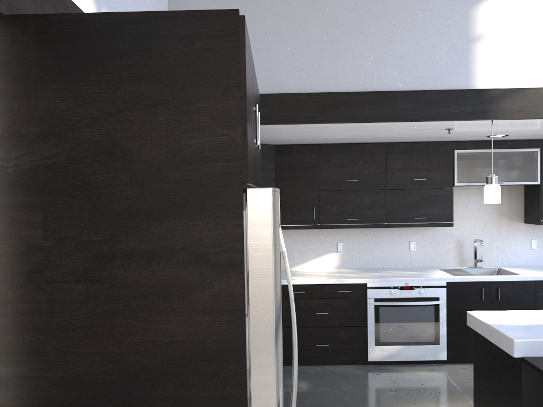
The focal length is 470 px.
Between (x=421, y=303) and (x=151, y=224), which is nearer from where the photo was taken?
(x=151, y=224)

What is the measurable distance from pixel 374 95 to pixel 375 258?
9.08 feet

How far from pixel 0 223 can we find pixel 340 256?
178 inches

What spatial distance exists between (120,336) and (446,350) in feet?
14.1

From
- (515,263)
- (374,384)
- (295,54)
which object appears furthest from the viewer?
(515,263)

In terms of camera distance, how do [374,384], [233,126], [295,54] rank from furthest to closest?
[374,384] > [295,54] > [233,126]

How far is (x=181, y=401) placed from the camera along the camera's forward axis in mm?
1139

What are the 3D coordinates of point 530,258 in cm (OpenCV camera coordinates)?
(294, 54, 535)

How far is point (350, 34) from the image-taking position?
3.00 meters

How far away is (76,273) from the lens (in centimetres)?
113

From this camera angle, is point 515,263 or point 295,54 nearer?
point 295,54

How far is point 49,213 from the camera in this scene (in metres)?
1.13

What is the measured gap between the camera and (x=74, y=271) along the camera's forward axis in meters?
1.13

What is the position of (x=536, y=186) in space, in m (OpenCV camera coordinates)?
(2.86, -0.26, 5.06)

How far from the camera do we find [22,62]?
1.12 meters

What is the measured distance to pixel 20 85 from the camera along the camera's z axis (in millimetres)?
1119

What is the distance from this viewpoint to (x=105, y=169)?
3.68 ft

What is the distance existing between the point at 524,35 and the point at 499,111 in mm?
511

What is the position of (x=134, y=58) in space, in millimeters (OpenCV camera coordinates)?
(-324, -362, 1113)

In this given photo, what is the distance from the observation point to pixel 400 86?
301 centimetres

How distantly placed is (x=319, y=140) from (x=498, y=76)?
196cm

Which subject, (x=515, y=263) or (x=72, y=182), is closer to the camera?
(x=72, y=182)

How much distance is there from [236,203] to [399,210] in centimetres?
416
